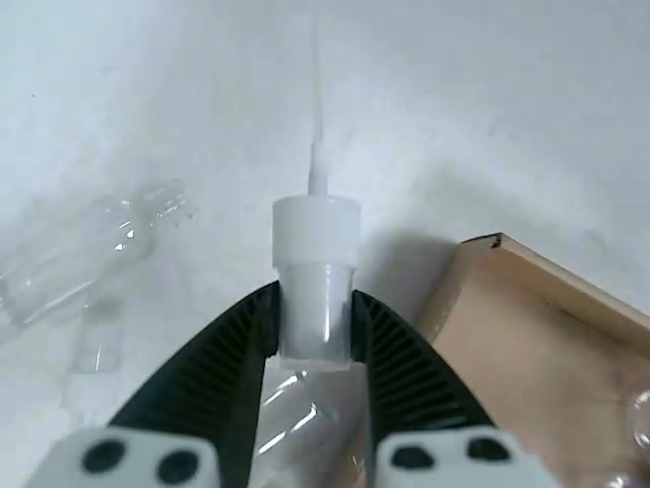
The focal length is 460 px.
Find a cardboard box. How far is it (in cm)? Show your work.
Location: (528, 306)
Endpoints: (427, 299), (628, 413)
Apparent size = sqrt((628 - 427)**2 + (413 - 299)**2) = 231 px
Real size ~ 11.2 cm
Distance from the camera = focal length * real size / apparent size = 460 * 11.2 / 231 = 22.3 cm
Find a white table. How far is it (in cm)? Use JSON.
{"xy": [508, 102], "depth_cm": 22.8}
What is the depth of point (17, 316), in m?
0.221
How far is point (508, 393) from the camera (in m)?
0.219
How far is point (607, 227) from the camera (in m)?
0.226
